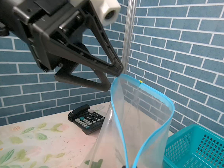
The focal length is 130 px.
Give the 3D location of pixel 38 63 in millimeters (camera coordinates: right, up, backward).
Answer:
(-92, 23, -181)

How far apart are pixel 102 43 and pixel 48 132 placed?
0.48 m

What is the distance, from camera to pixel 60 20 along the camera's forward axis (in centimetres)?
13.2

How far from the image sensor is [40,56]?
0.16 metres

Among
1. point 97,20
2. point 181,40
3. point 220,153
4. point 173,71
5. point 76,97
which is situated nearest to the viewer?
point 97,20

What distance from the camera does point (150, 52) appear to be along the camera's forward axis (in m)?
0.69

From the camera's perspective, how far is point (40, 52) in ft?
0.51

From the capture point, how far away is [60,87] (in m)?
0.67

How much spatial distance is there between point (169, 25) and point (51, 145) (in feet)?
2.18

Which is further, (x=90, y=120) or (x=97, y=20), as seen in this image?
(x=90, y=120)

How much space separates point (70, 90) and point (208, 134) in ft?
2.12

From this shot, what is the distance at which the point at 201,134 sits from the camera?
0.43 m

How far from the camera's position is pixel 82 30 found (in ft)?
0.49

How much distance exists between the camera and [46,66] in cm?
17.5

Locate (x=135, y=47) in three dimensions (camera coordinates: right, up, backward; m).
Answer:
(0.147, 0.197, -0.772)

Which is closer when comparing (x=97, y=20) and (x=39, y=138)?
(x=97, y=20)

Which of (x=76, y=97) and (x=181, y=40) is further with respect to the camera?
(x=76, y=97)

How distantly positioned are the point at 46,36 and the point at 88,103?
27.03 inches

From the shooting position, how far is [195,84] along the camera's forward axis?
0.50 metres

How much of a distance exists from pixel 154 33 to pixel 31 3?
24.44 inches

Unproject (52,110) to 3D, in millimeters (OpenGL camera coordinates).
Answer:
(-291, -130, -678)

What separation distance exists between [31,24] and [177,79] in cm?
57.5

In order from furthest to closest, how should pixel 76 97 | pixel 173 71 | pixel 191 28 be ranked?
pixel 76 97 → pixel 173 71 → pixel 191 28
